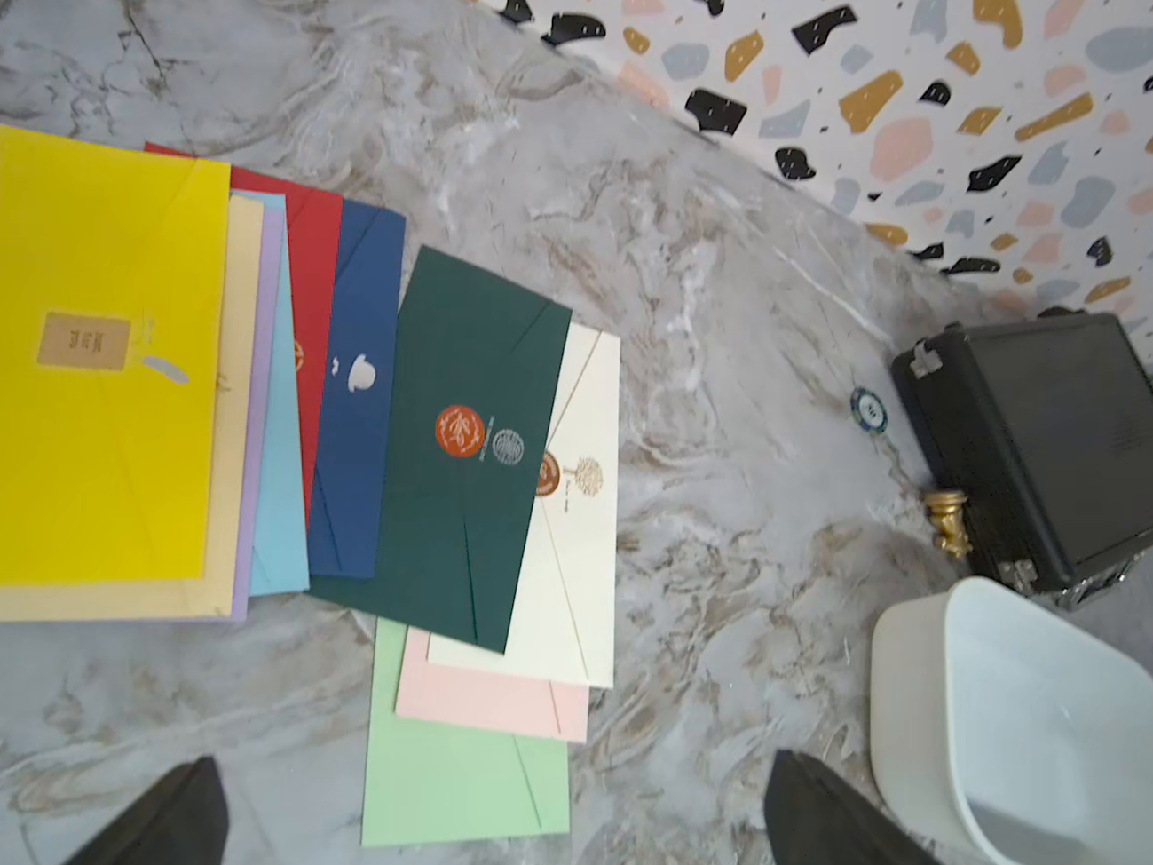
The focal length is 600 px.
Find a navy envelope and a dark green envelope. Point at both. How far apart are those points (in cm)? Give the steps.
Navy envelope: pixel (374, 231), depth ~ 38.0 cm
Dark green envelope: pixel (480, 345), depth ~ 38.5 cm
Gap in the image plane ~ 9.6 cm
Depth gap = 38.5 - 38.0 = 0.5 cm
Distance = sqrt(gap in the image plane**2 + depth gap**2) = sqrt(9.6**2 + 0.5**2) = 9.6 cm
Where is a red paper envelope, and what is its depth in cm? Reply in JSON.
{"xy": [314, 209], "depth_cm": 36.9}
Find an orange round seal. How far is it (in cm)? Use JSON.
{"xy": [456, 423], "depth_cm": 36.1}
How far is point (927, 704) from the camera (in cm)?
37.3
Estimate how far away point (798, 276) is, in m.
0.541
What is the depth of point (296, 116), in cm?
39.2
